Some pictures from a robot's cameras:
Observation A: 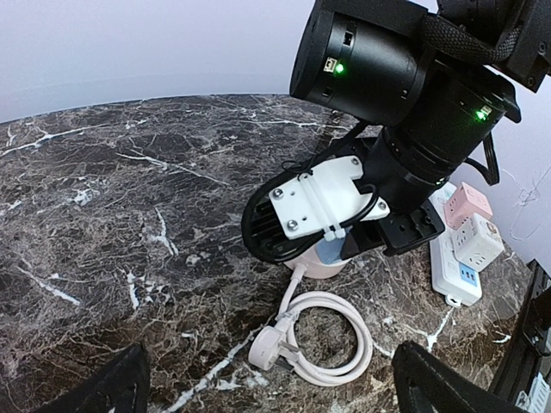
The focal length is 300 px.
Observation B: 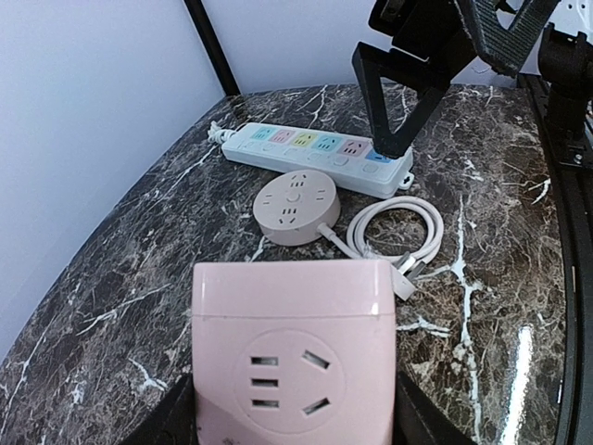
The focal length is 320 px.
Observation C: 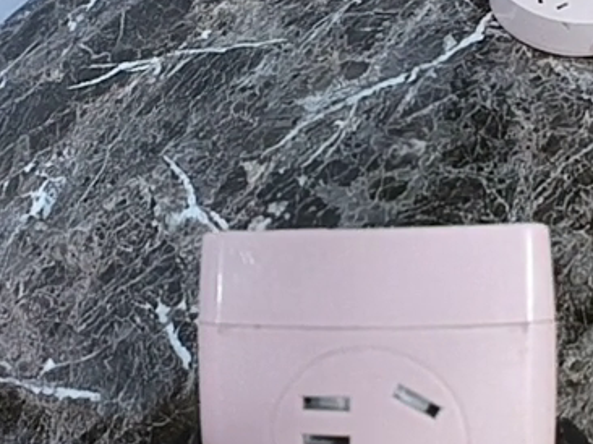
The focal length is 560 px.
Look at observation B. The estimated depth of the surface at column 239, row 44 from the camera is 731 millimeters.
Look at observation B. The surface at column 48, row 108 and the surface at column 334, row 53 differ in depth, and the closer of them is the surface at column 48, row 108.
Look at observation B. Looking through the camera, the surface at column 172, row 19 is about 631 millimeters away.
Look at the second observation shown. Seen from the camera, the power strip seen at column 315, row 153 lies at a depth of 414 millimeters.
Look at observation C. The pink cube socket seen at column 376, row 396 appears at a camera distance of 80 millimeters.
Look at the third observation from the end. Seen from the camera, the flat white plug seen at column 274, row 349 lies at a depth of 214 millimeters.
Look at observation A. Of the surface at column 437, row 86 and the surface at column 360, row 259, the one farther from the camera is the surface at column 360, row 259.
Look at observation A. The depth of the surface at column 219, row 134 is 479 millimeters.
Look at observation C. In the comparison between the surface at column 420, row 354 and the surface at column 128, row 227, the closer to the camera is the surface at column 420, row 354.
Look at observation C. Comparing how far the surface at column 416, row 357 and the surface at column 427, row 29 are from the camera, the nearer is the surface at column 416, row 357.
